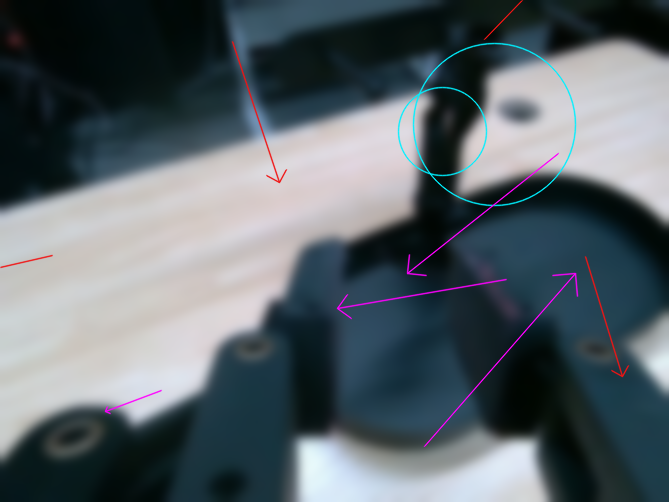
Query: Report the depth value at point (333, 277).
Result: 88mm
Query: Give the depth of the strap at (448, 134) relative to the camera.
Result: 235mm
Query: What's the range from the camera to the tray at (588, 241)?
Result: 364mm
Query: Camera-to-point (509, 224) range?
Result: 381mm
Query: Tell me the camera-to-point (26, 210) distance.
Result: 439mm
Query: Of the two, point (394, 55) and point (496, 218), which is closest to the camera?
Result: point (394, 55)
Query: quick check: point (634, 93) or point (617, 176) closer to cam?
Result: point (617, 176)
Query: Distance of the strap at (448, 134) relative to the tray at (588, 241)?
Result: 204mm
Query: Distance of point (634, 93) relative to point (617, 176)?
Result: 174mm
